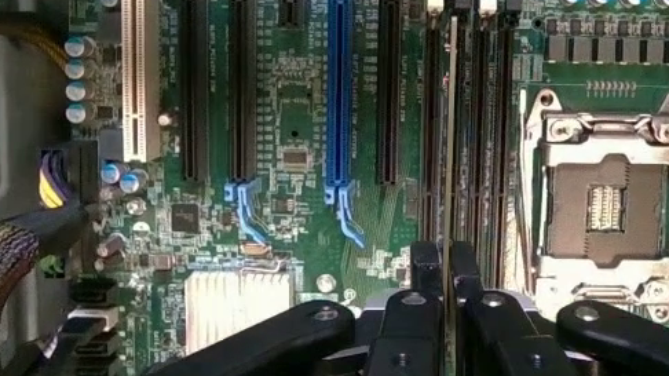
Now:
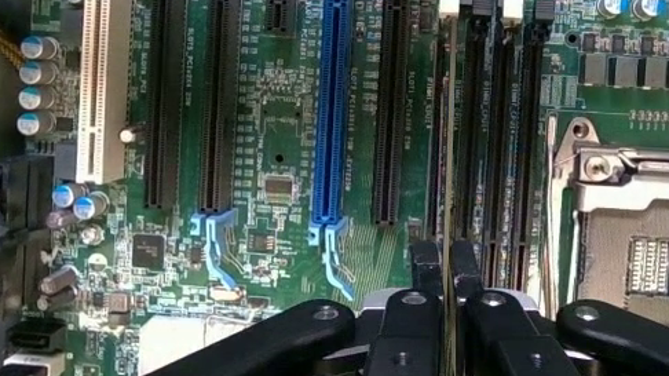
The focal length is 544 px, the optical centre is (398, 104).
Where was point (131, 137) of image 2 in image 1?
[168, 120]
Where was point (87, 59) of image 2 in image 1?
[126, 56]
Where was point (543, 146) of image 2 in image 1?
[516, 114]
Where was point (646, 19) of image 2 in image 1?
[598, 6]
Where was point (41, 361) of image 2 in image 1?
[100, 313]
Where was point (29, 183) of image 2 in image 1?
[81, 164]
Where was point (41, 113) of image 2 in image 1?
[86, 103]
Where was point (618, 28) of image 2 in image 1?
[575, 13]
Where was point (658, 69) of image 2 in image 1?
[608, 47]
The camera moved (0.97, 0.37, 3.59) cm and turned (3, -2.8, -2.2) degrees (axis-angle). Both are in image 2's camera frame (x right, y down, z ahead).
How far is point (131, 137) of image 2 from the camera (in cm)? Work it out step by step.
Match in image 1: (168, 120)
Lens distortion: small
With the camera's turn undone = (168, 120) rotated by (-3, 2.8, 2.2) degrees = (197, 140)
Disparity in x = 197 - 131 = 66 px
Pixels from centre = 197 - 398 = -201 px
Depth = (focal length · move right - pixels from centre · move ahead) / disparity = (544 · 0.97 - (-201) · 3.59) / 66 = (527.68 - (-721.59)) / 66 = 1249.27 / 66 = 18.9 cm
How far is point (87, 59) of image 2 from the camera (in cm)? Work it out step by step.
Match in image 1: (126, 56)
Lens distortion: small
With the camera's turn undone = (126, 56) rotated by (-3, 2.8, 2.2) degrees = (161, 76)
Disparity in x = 161 - 87 = 74 px
Pixels from centre = 161 - 398 = -237 px
Depth = (focal length · move right - pixels from centre · move ahead) / disparity = (544 · 0.97 - (-237) · 3.59) / 74 = (527.68 - (-850.83)) / 74 = 1378.51 / 74 = 18.6 cm
